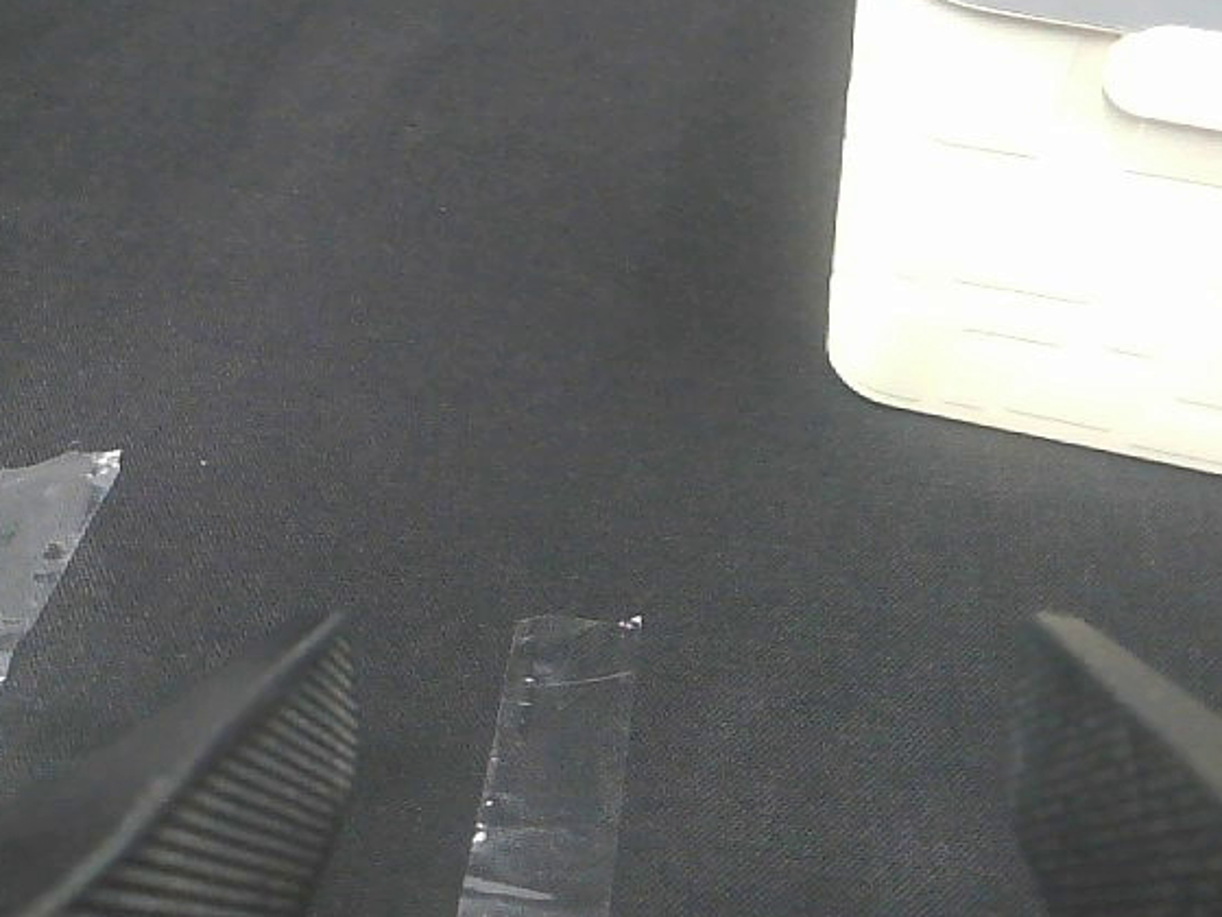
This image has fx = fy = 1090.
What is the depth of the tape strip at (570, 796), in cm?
34.5
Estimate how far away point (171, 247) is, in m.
0.495
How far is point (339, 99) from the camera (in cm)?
56.8
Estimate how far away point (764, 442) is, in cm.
43.8
